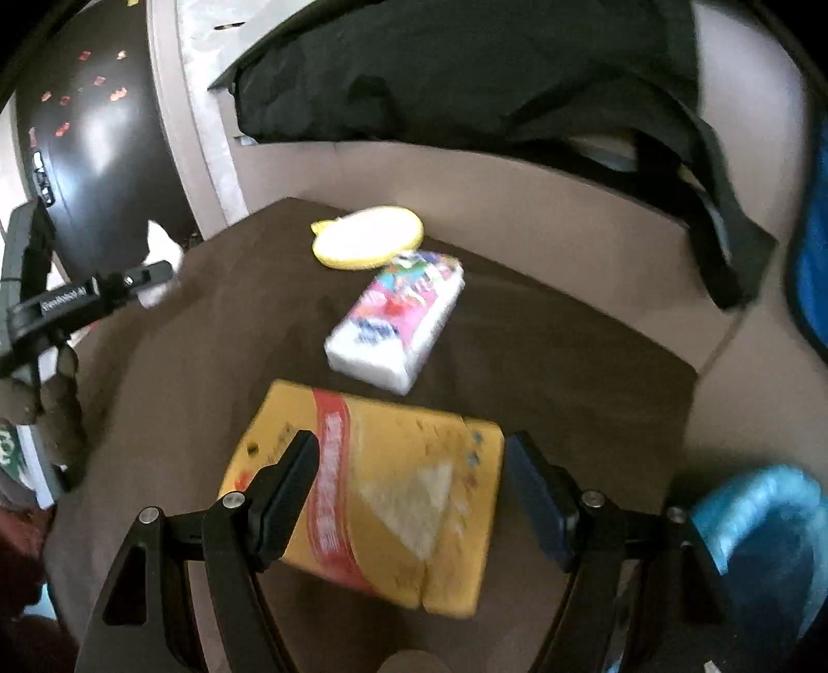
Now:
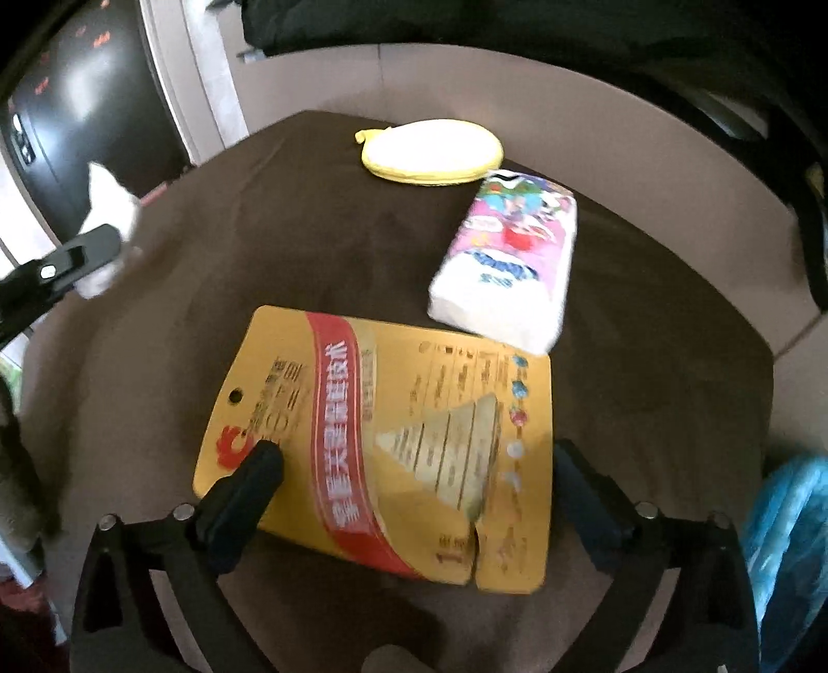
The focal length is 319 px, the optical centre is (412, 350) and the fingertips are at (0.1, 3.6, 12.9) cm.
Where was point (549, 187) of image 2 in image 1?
[438, 261]
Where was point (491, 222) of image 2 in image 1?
[378, 296]
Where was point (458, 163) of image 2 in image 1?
[382, 248]
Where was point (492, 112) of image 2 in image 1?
[421, 196]
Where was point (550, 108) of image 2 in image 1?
[463, 188]
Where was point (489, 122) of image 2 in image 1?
[418, 206]
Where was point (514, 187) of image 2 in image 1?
[410, 265]
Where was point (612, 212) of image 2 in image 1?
[514, 272]
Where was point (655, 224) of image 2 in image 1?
[555, 275]
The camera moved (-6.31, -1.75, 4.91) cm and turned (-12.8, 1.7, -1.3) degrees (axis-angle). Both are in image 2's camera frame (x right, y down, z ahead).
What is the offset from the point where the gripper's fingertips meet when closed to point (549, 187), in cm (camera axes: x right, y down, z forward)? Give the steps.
In image 1: (438, 261)
Lens distortion: too large to triangulate
Depth ≈ 15.3 cm
Right of the camera ≈ 7.9 cm
Down from the camera ≈ -9.3 cm
Offset = (right, down, depth) − fingertips = (7.9, -9.3, 15.3) − (0.1, 3.6, 12.9) = (7.8, -12.9, 2.4) cm
Between the fingers? no
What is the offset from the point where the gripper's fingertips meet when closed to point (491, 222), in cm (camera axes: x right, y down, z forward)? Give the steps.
In image 1: (378, 296)
Lens distortion: small
With the camera's turn undone = (378, 296) rotated by (12.8, -1.7, 1.3) degrees = (368, 217)
Parallax in x = 368 − 491 = -123 px
Pixels from centre = 368 − 412 = -44 px
Depth = (focal length × move right − pixels from centre × move ahead) ÷ parallax = (319 × (-6.31) − (-44) × 4.91) ÷ (-123) = (-2012.89 − (-216.04)) ÷ (-123) = -1796.85 ÷ (-123) = 14.6 cm
Right of the camera ≈ 3.9 cm
Down from the camera ≈ -6.3 cm
Offset = (right, down, depth) − fingertips = (3.9, -6.3, 14.6) − (0.1, 3.6, 12.9) = (3.8, -9.9, 1.7) cm
Between the fingers? no
